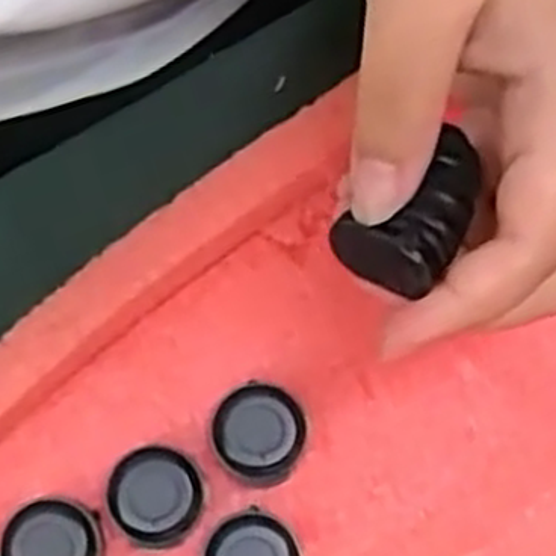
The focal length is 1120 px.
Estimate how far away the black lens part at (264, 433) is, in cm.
34.2
